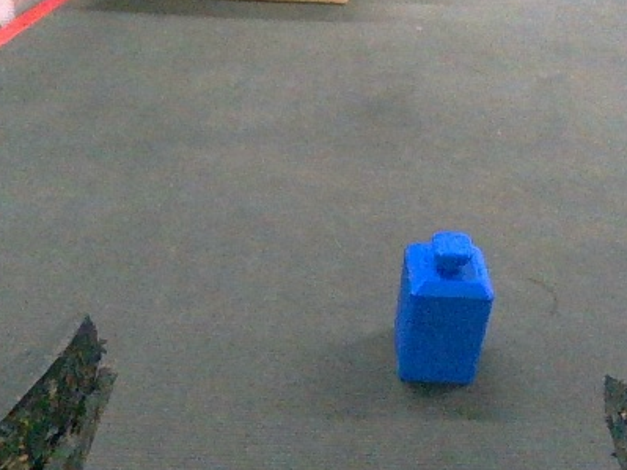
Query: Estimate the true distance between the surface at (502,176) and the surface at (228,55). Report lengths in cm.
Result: approximately 45 cm
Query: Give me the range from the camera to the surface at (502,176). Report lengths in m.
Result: approximately 0.61 m
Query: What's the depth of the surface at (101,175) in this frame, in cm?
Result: approximately 59 cm
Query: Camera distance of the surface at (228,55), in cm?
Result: approximately 89 cm
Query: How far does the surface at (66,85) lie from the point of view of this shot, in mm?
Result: approximately 776 mm
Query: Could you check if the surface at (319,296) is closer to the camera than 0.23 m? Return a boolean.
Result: false
